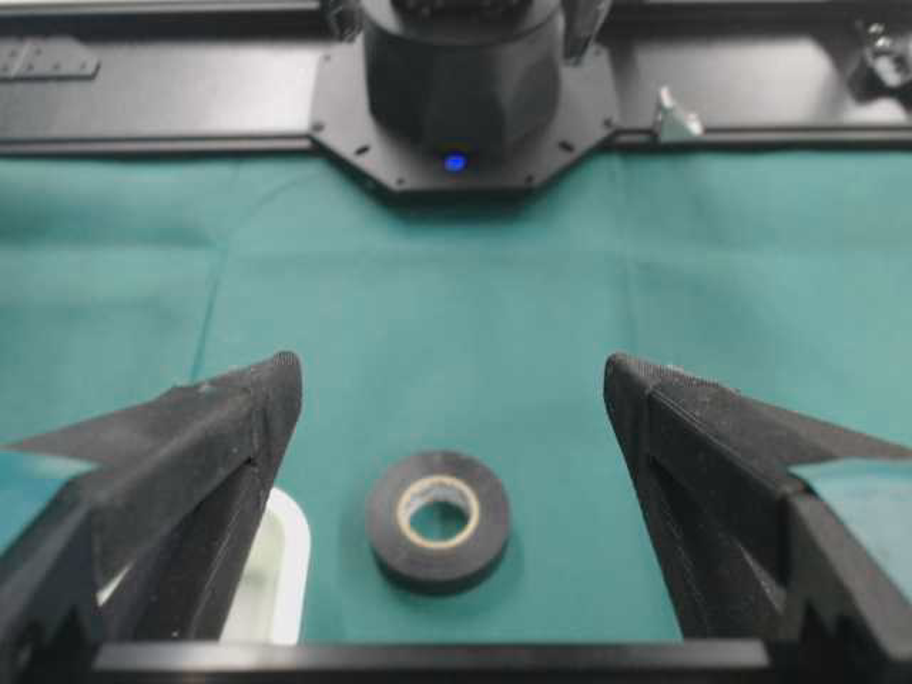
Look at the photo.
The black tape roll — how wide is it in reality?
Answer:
6.5 centimeters
